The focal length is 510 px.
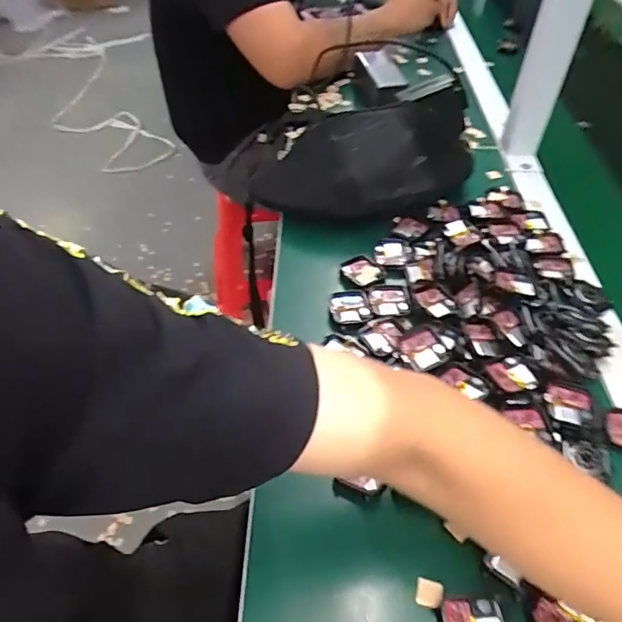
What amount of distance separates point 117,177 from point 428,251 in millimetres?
1935

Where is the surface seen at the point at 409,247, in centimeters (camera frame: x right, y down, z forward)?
(10.6, -6.8, 55.5)

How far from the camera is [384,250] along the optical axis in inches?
21.97

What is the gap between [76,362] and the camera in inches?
8.68

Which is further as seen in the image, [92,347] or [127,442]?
[127,442]

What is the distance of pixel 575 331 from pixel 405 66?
0.673m

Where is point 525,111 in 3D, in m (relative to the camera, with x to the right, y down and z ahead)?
(0.275, -0.256, 0.659)

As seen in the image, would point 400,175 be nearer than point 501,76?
Yes

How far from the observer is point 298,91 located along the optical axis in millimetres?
821

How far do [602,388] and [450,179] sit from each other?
285 millimetres

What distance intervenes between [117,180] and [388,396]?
2171 mm

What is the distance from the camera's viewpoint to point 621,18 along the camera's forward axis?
3.704ft

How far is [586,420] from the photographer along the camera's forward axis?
1.335 ft

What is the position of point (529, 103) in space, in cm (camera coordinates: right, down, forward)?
(27.8, -26.3, 65.1)

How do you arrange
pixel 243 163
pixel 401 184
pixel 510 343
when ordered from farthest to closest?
1. pixel 243 163
2. pixel 401 184
3. pixel 510 343

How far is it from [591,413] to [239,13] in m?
0.734

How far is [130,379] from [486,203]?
49.6 centimetres

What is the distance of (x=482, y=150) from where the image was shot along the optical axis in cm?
71.9

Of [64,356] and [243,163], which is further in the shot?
[243,163]

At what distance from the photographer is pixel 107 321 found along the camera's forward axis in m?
0.209

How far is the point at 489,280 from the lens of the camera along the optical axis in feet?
1.644

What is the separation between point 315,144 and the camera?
63.8 centimetres

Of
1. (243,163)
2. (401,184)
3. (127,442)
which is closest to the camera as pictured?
(127,442)
